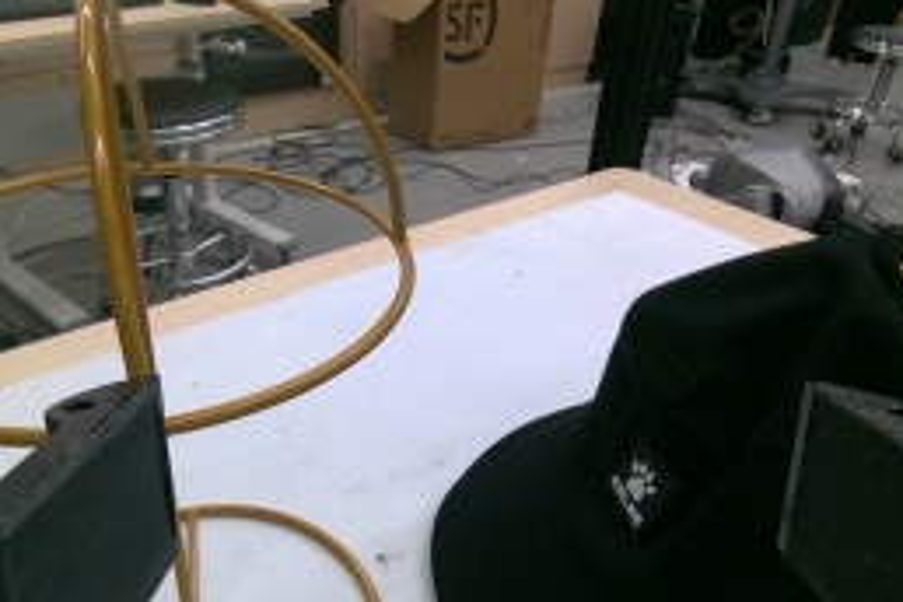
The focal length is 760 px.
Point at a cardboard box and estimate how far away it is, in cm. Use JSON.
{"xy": [470, 19], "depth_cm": 255.6}
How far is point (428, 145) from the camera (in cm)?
276.2
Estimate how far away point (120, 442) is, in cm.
8.3
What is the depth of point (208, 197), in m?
2.02
